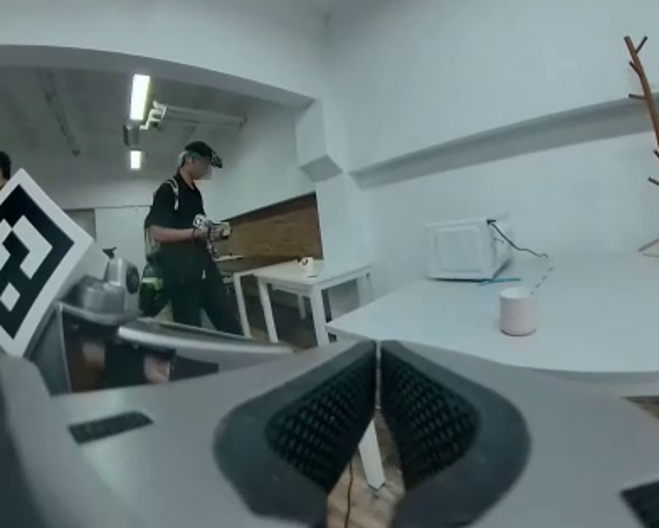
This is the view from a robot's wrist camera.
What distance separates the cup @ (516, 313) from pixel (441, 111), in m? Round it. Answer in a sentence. The estimated distance from pixel (441, 111) to the cup @ (516, 313) is 1.33 metres.
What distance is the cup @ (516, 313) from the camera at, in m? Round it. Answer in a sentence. The z-distance from the camera to the cup @ (516, 313) is 0.46 metres.
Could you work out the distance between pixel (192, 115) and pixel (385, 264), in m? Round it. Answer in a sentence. Pixel (385, 264) lies at a distance from pixel (192, 115) of about 3.27 metres.
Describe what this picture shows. A gripper is in the foreground of a white room with white tables, a cup, a white box-shaped appliance, a coat-rack-like wooden stand, and a person in dark clothes and a cap standing in the background.
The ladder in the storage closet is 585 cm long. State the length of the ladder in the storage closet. The ladder in the storage closet is 585 cm long.
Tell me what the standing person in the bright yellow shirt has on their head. The standing person's shirt is black, not bright yellow, and they have a dark cap on their head.
